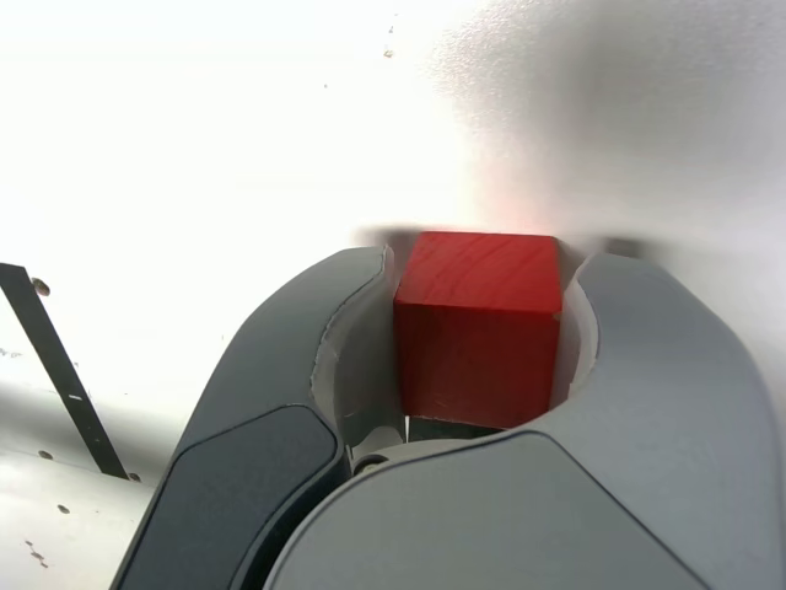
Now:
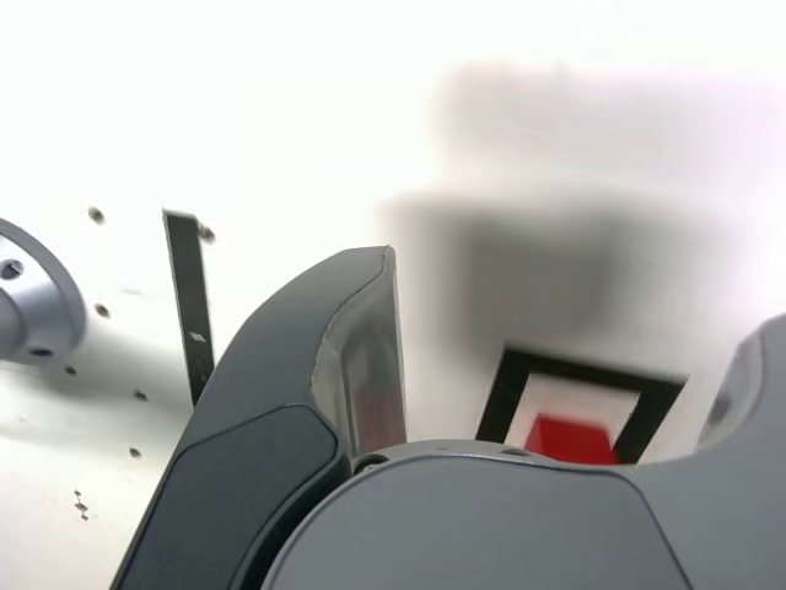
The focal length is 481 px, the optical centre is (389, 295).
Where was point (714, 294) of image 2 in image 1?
hidden
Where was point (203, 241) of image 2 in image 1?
[41, 295]
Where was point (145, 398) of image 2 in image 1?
[51, 457]
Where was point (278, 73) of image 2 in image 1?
[39, 90]
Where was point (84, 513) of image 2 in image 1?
[42, 561]
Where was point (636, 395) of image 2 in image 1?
hidden
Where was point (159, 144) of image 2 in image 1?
out of view
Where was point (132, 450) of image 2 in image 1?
[60, 507]
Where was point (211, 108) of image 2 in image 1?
out of view
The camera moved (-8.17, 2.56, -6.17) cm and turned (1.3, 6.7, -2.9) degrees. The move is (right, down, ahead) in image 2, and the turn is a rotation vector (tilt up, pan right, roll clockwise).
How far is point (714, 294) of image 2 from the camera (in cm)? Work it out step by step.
Same point in image 1: hidden, so can't triangulate
Estimated depth ≈ 22.5 cm
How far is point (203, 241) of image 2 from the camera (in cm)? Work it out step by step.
Same point in image 1: (41, 295)
Lens distortion: small
Without the rotation = (41, 295) rotated by (-1.3, -6.7, 2.9) degrees = (-53, 286)
Parallax in x = -53 - 203 = -256 px
Pixels from centre = -53 - 389 = -442 px
Depth = (focal length · move right - pixels from centre · move ahead) / parallax = (481 · (-8.17) - (-442) · (-6.17)) / (-256) = (-3929.77 - 2727.14) / (-256) = -6656.91 / (-256) = 26.0 cm
